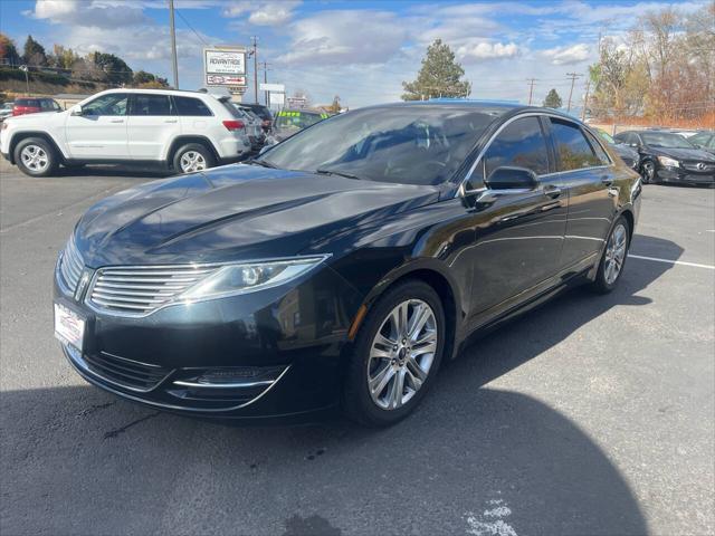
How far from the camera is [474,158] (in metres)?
3.40

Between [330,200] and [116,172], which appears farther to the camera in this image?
[116,172]

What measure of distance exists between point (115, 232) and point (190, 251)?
518 millimetres

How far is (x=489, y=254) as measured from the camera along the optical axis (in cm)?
339

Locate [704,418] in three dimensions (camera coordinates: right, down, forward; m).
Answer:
(1.96, 0.85, 3.25)

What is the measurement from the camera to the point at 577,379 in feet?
12.0

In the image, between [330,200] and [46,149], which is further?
[46,149]

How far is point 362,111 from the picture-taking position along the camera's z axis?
173 inches

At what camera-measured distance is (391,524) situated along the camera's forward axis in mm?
2293

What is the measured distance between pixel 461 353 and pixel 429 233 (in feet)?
3.49

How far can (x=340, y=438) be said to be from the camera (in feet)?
9.37

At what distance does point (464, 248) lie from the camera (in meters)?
3.15

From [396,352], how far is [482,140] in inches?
58.1

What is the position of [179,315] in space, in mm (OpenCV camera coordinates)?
(-716, 191, 2316)

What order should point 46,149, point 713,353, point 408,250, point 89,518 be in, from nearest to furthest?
point 89,518
point 408,250
point 713,353
point 46,149

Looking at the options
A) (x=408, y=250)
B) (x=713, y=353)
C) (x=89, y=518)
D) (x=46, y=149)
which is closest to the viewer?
(x=89, y=518)

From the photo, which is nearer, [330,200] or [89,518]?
[89,518]

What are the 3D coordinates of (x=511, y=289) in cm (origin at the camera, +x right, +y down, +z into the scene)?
(99, 14, 371)

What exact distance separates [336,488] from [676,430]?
1911 millimetres

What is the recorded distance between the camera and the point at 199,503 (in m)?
2.38

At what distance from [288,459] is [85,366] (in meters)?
1.03

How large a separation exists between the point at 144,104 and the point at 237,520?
11.0m

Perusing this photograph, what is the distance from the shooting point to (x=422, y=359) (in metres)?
3.08
